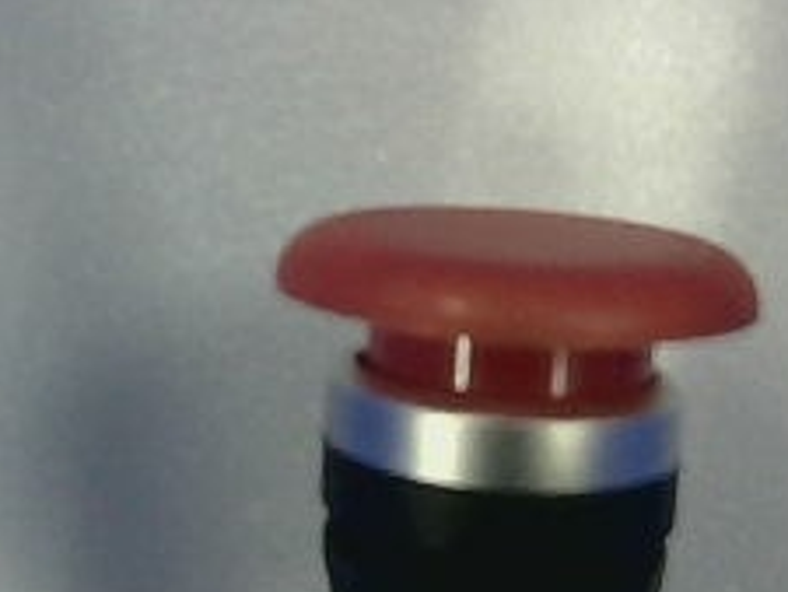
1. longest dimension the red button @ (516, 310)
Answer in centimetres.
3.7
